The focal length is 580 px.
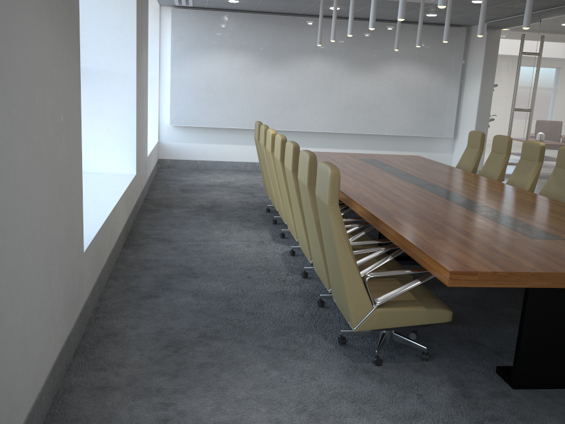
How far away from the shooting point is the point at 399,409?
363cm

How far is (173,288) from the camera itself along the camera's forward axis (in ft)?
18.0

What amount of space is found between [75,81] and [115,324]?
1.90 metres

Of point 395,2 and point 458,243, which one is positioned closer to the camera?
point 458,243

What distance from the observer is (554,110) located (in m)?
10.2

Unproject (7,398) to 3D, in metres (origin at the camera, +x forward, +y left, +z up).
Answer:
(2.62, 1.26, -0.85)

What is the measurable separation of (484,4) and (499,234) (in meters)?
3.62

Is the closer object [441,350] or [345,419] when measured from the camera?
[345,419]

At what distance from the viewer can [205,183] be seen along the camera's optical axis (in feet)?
37.5

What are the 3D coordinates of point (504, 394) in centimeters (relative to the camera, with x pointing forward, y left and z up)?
(391, -148, -121)

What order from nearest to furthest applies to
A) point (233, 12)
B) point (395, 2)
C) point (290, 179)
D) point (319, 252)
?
point (319, 252), point (290, 179), point (395, 2), point (233, 12)

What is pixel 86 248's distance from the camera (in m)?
4.52

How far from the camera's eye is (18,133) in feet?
8.89

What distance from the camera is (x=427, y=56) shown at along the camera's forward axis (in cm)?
1338

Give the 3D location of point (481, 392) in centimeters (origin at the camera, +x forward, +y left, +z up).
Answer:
(390, -132, -120)

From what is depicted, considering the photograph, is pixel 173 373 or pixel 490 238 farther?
pixel 490 238

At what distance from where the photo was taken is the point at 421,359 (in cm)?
435

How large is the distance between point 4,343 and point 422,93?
12.3 metres

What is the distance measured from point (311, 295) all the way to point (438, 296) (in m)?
1.27

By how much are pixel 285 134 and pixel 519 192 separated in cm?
751

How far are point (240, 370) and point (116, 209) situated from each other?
2932 mm

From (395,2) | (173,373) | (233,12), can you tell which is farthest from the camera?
(233,12)

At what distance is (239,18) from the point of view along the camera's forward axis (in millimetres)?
12611
